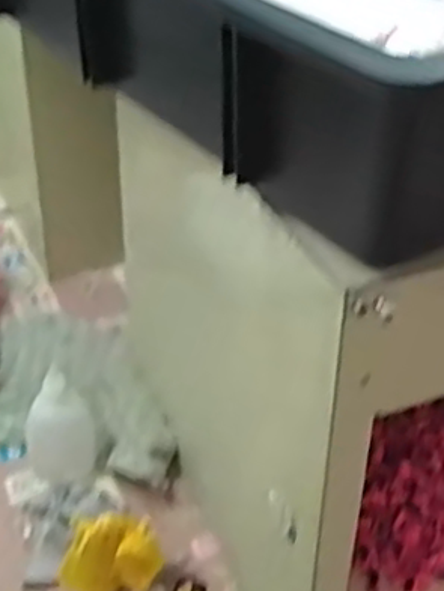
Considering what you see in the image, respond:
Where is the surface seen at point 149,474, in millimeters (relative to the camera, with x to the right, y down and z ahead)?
(-47, 118, 602)

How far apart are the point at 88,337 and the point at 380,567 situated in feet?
1.026

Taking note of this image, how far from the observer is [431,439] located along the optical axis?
0.624 meters

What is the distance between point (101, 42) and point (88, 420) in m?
0.284

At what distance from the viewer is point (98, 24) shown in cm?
44.2

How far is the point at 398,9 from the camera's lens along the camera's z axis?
0.613 m

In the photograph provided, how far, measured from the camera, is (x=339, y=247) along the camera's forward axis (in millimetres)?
352

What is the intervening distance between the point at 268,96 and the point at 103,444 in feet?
1.179

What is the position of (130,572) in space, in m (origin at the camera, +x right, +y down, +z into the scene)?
(-0.056, 0.170, 0.562)

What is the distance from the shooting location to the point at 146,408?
64.9cm

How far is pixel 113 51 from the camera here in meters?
0.455

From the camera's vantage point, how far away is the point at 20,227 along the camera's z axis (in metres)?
0.917

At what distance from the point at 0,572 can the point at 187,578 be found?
0.118 meters

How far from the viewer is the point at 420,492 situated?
0.582 meters

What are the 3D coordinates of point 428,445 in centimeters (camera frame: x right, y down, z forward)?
(14.4, 10.4, 61.8)

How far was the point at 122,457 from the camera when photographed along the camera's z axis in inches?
24.36
